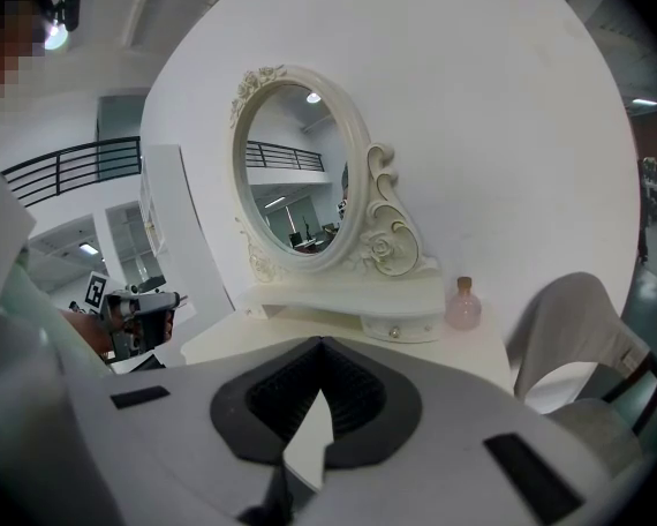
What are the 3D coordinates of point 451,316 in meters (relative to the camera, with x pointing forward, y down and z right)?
(0.337, 0.120, 0.272)

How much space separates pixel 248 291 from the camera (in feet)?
2.40

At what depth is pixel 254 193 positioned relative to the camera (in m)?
0.63

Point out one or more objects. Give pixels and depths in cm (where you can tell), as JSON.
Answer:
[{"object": "grey chair", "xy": [575, 332]}, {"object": "small drawer", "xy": [395, 330], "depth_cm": 33.7}, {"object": "small pink bottle", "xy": [461, 307], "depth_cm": 31.8}, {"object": "oval mirror", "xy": [297, 182]}]

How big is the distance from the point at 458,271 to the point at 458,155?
0.25 meters

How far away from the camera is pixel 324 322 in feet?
1.71

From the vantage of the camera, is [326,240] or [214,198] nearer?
[326,240]

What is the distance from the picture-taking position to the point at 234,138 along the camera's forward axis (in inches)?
20.19

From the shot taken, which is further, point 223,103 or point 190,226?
point 190,226

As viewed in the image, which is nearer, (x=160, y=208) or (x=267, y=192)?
(x=267, y=192)

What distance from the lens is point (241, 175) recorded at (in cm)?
59.8

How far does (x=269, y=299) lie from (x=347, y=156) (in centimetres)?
49.8

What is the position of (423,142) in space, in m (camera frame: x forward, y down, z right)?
(0.287, -0.243, 0.197)

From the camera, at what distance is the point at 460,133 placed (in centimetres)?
24.6

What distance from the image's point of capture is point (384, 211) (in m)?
0.38

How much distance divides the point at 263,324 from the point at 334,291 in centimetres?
31.5

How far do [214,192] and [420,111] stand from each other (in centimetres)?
93.4

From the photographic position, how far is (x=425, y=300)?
1.055 ft
